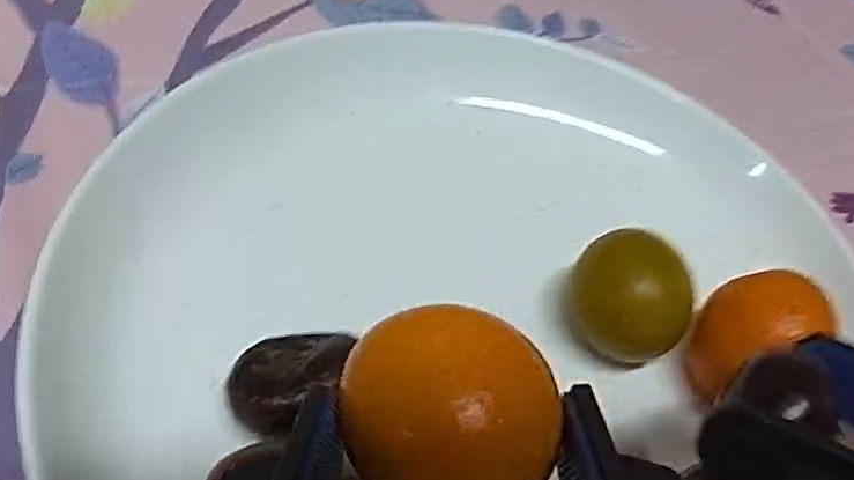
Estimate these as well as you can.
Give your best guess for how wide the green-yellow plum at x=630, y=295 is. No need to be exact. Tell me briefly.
Something like 4 cm.
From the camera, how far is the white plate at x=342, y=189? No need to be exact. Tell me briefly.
Roughly 23 cm from the viewpoint.
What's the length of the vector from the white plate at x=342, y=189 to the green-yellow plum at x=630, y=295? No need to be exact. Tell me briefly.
10 cm or so.
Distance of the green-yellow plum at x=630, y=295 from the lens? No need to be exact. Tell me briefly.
Depth: 19 cm.
